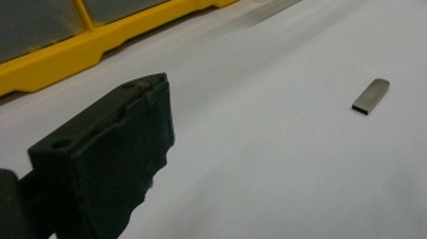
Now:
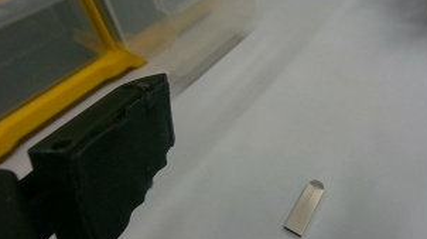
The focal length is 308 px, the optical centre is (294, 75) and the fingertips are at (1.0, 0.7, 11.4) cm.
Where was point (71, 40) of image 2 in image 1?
out of view
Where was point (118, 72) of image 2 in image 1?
[203, 7]
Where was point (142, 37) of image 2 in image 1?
out of view
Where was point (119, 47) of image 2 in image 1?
out of view
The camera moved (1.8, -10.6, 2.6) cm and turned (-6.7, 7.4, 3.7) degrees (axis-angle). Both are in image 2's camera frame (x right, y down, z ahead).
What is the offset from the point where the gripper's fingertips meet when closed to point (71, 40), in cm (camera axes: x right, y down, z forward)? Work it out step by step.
Same point in image 1: out of view, so can't triangulate
Estimated depth ≈ 25.3 cm
Right of the camera ≈ -18.5 cm
Down from the camera ≈ -2.9 cm
From the fingertips = (right, down, depth) − fingertips = (-18.5, -2.9, 25.3) − (1.0, 0.7, 11.4) = (-19.5, -3.6, 13.9) cm
Would the fingertips close on that exact spot? no
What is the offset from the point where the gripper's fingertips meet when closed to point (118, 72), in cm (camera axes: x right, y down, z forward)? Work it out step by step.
Same point in image 1: (203, 7)
Lens distortion: small
Without the rotation = (203, 7) rotated by (6.7, -7.4, -3.7) degrees = (148, -29)
Shift in y = -29 − 72 = -101 px
Pixels from centre = -29 − 75 = -104 px
Depth = (focal length × move down − pixels from centre × move ahead) / shift = (308 × (-10.6) − (-104) × 2.6) / (-101) = (-3264.8 − (-270.4)) / (-101) = -2994.4 / (-101) = 29.6 cm
Right of the camera ≈ -17.1 cm
Down from the camera ≈ -0.2 cm
From the fingertips = (right, down, depth) − fingertips = (-17.1, -0.2, 29.6) − (1.0, 0.7, 11.4) = (-18.1, -0.9, 18.2) cm
Would the fingertips close on that exact spot? no
